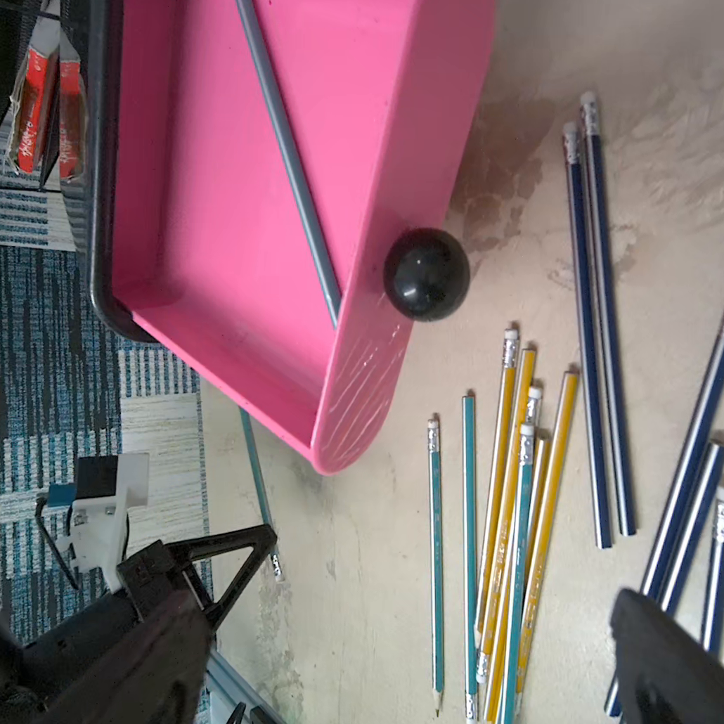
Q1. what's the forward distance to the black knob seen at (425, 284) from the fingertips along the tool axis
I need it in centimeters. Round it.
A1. 9

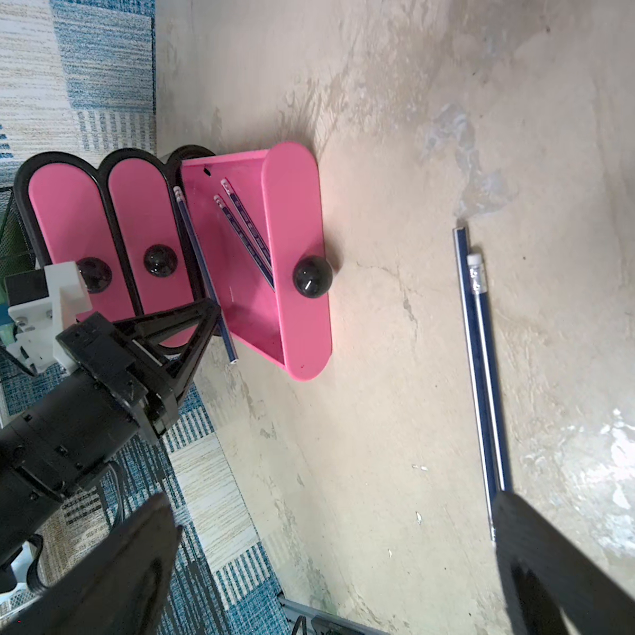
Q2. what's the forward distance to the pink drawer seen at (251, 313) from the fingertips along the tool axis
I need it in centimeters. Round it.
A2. 31

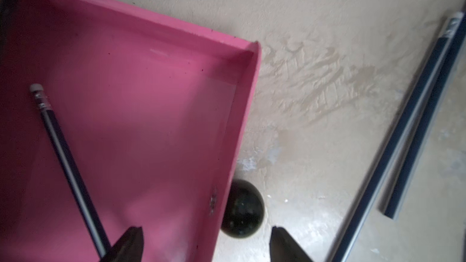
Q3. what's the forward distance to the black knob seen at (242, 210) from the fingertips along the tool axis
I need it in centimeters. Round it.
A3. 2

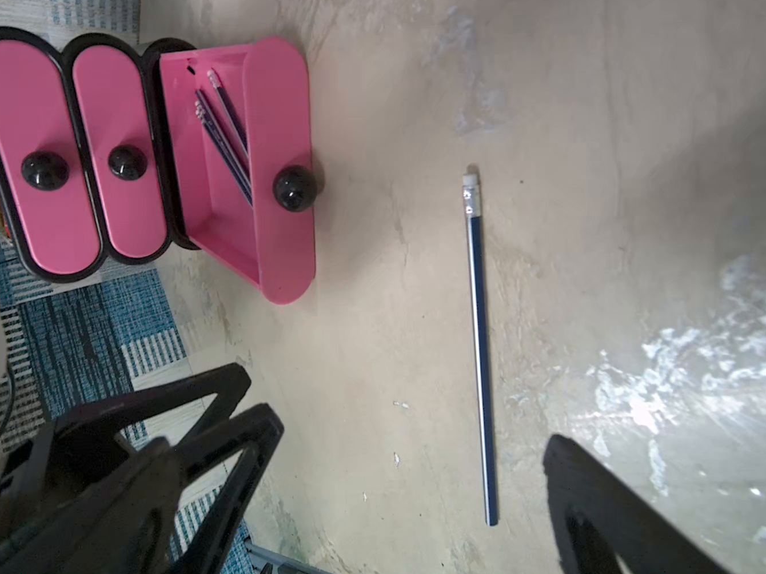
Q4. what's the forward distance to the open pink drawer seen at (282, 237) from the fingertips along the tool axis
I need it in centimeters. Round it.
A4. 19

